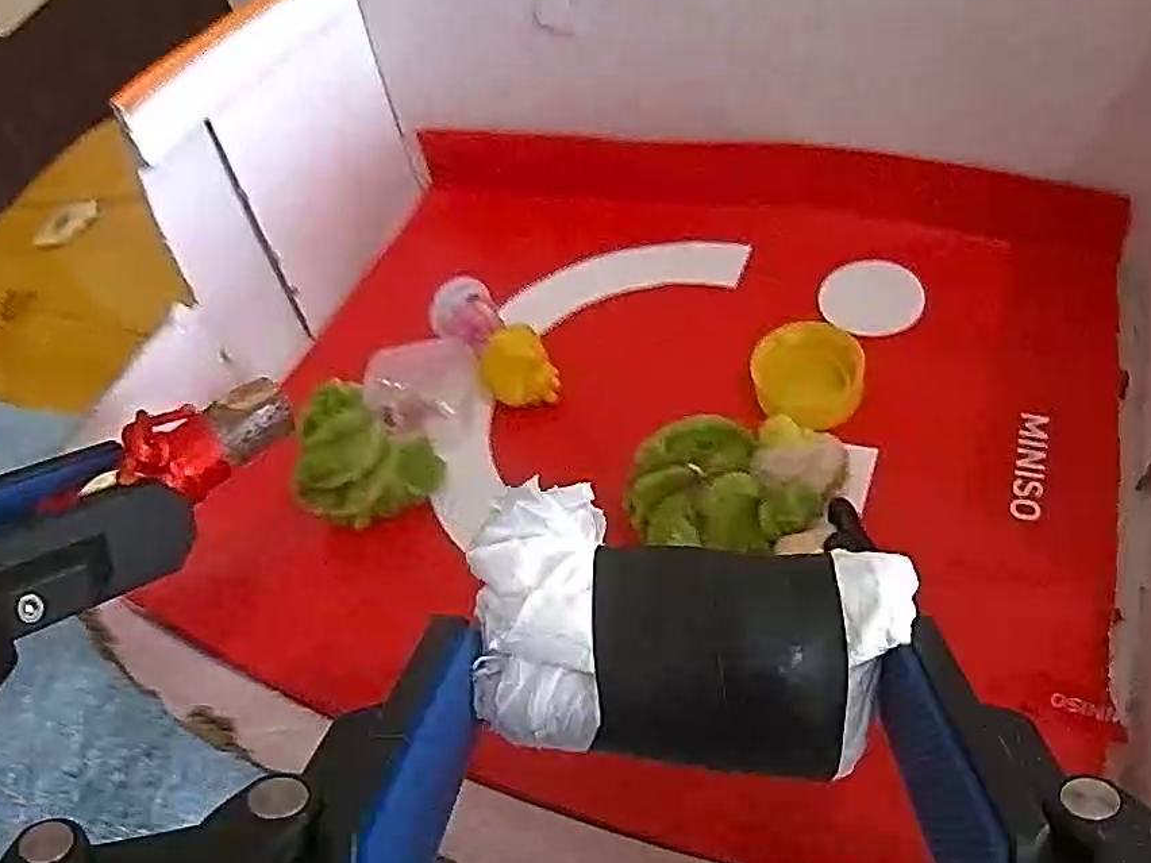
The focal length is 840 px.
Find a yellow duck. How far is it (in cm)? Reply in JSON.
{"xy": [515, 359], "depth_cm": 22.6}
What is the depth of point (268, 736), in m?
0.143
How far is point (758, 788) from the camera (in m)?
0.154
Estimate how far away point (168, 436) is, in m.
0.142
